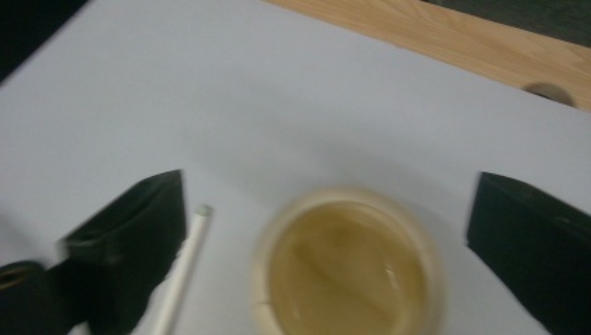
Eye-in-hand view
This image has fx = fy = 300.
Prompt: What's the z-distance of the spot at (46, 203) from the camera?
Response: 29.6 cm

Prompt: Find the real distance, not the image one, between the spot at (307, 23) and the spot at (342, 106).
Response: 12.3 cm

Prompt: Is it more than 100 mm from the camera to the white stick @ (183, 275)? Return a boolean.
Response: true

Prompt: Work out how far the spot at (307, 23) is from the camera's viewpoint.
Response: 35.1 cm

